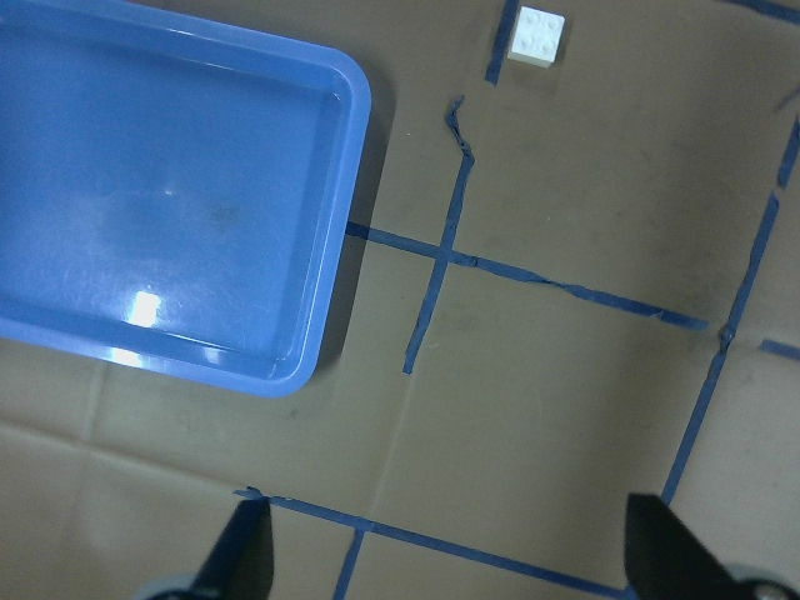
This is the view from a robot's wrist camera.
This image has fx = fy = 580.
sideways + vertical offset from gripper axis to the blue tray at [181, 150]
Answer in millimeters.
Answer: left: 186 millimeters; up: 141 millimeters
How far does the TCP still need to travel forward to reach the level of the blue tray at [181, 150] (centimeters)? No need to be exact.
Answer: 31 centimeters
